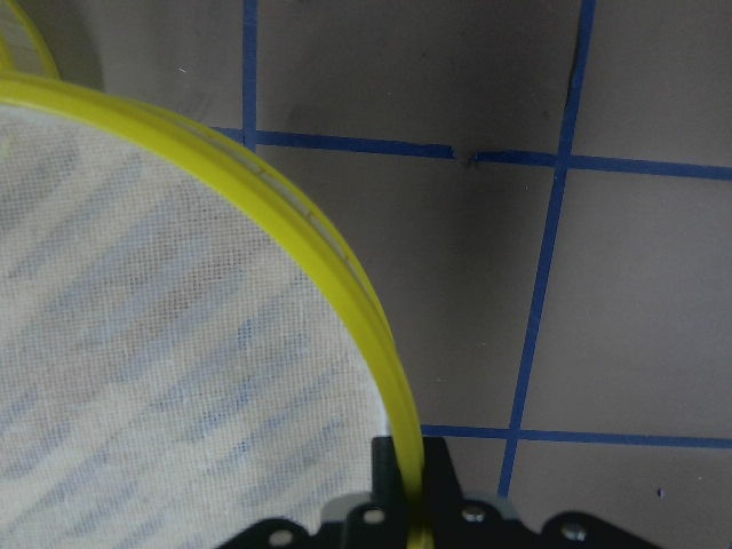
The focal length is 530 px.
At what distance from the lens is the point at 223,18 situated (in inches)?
14.44

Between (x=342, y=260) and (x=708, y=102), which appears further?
(x=708, y=102)

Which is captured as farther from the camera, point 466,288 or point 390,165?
point 466,288

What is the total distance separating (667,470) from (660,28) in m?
0.379

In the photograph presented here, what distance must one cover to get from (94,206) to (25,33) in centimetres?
30.7

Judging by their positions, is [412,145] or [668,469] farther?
[668,469]

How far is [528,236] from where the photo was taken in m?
0.417

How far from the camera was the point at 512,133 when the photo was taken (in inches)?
15.51

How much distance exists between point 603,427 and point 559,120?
27.0 cm

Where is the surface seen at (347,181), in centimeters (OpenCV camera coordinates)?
(-1.9, -6.8, 40.1)

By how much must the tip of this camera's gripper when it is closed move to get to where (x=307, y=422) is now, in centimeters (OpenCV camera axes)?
(-3.1, -1.4, 0.1)

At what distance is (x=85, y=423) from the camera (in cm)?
15.9

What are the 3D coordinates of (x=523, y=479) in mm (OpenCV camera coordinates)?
(137, 190, 481)

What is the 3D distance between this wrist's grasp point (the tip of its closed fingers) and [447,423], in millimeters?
317

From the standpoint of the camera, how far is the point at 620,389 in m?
0.458

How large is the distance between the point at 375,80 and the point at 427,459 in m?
0.304

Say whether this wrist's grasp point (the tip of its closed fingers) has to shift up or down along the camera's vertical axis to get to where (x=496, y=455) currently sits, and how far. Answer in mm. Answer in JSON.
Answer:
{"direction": "down", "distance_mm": 105}

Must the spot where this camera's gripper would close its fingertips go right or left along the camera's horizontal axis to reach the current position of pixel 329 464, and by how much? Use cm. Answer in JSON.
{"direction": "left", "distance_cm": 2.4}

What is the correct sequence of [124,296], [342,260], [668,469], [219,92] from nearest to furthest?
[342,260] < [124,296] < [219,92] < [668,469]

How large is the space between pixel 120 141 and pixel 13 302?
0.060 metres

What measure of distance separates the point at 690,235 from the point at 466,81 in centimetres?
21.9

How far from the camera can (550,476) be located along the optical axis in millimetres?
481

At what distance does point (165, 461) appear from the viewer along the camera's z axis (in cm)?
16.2

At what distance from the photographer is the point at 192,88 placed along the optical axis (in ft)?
1.245

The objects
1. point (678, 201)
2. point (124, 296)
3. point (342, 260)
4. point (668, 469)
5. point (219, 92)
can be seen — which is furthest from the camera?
point (668, 469)

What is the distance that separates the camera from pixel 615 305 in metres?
0.437

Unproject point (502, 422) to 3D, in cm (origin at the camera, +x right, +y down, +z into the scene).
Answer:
(11.4, 13.3, 46.4)
